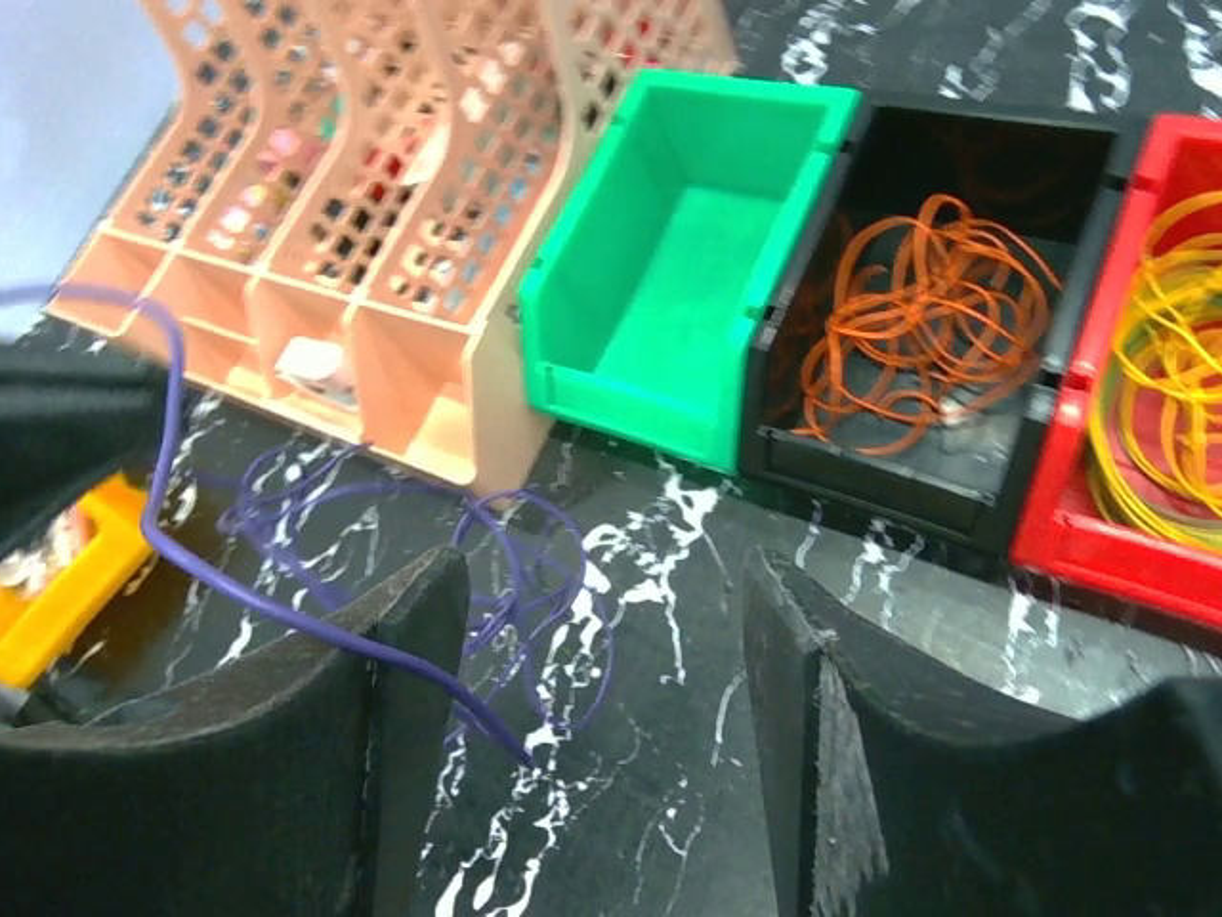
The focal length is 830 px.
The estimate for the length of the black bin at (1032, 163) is 18 cm.
